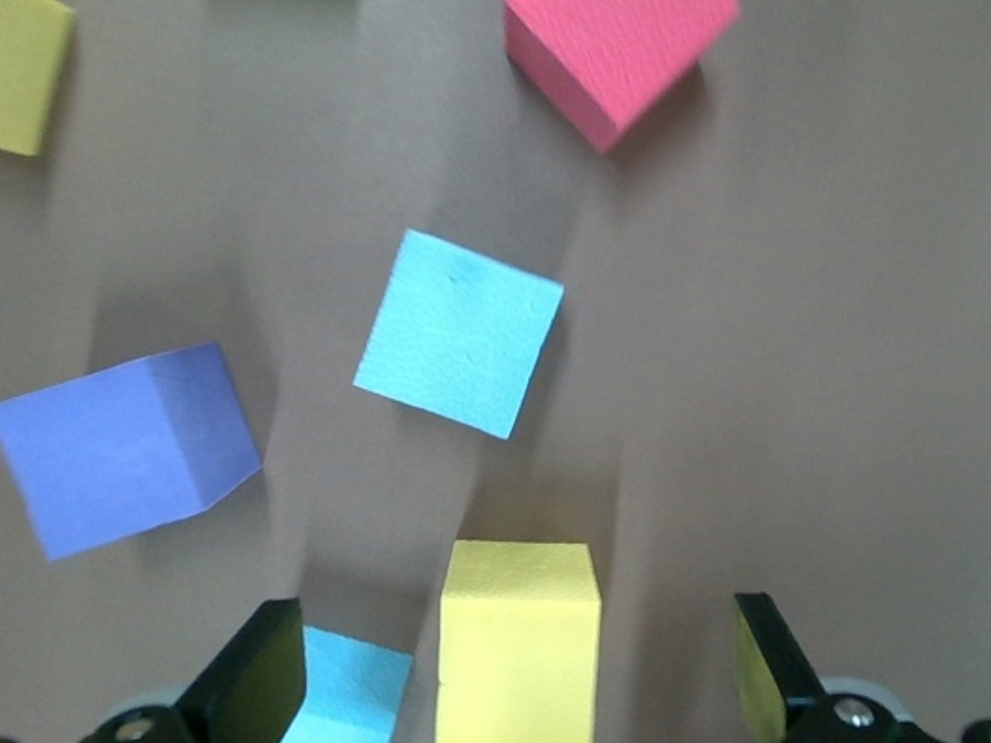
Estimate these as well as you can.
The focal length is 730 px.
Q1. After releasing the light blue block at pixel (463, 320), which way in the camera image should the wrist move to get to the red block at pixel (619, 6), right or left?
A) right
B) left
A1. A

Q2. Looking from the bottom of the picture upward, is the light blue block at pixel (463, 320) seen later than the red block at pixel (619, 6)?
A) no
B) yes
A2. A

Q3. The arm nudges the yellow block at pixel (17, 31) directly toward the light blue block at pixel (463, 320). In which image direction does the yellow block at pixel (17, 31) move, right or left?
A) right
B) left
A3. A

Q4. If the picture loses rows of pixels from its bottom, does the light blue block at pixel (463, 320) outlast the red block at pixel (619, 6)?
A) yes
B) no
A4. B

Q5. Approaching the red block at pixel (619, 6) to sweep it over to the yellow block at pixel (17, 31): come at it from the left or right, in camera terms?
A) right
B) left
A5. A

